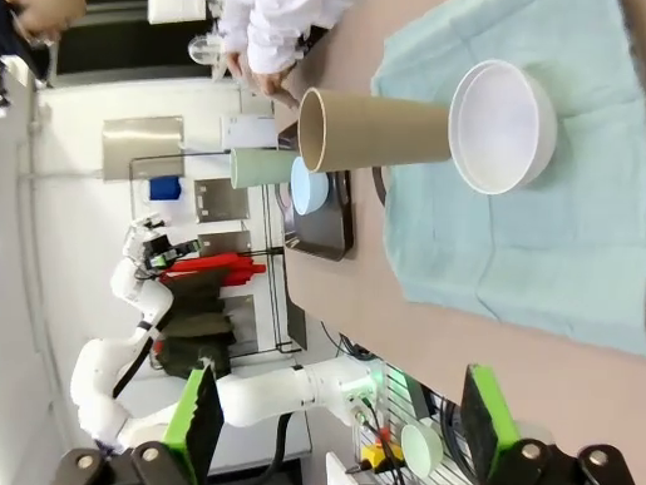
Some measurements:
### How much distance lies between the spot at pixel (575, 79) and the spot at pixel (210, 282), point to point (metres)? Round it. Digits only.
4.2

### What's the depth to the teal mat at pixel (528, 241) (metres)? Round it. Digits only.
0.4

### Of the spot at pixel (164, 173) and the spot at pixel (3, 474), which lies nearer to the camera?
spot at pixel (3, 474)

